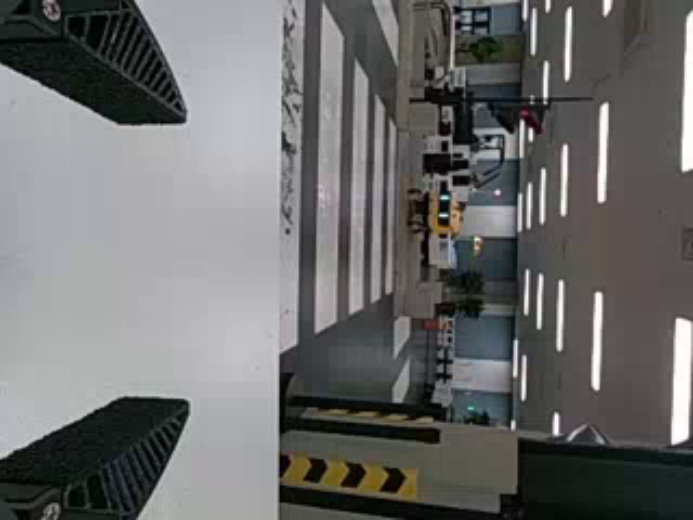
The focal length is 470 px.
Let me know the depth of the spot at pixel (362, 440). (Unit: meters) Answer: 2.5 m
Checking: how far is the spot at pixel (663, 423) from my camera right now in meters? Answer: 3.9 m
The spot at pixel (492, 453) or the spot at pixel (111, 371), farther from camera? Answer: The spot at pixel (492, 453)
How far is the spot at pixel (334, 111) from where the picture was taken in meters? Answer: 3.5 m
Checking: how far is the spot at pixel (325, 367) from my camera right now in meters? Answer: 3.5 m
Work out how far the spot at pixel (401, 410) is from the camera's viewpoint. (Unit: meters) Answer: 2.6 m
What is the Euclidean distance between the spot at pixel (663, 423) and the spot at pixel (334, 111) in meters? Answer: 3.8 m
